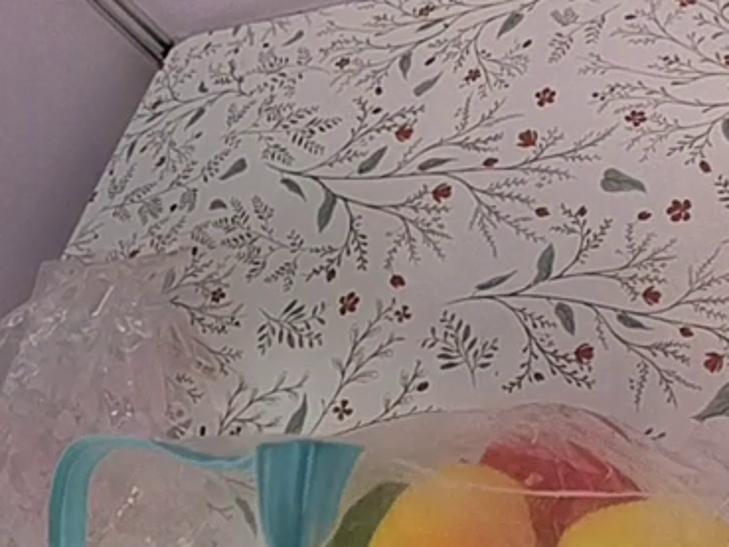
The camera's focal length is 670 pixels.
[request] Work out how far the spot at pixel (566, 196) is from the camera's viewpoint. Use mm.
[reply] Roughly 436 mm
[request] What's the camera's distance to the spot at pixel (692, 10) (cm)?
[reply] Roughly 45.2 cm
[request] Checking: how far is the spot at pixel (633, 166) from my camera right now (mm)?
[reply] Roughly 422 mm
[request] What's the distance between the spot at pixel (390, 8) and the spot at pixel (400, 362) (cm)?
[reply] Roughly 36.3 cm
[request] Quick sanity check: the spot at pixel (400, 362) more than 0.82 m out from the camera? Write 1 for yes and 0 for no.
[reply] 0
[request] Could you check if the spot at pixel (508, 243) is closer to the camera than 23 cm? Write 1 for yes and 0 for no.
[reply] 0
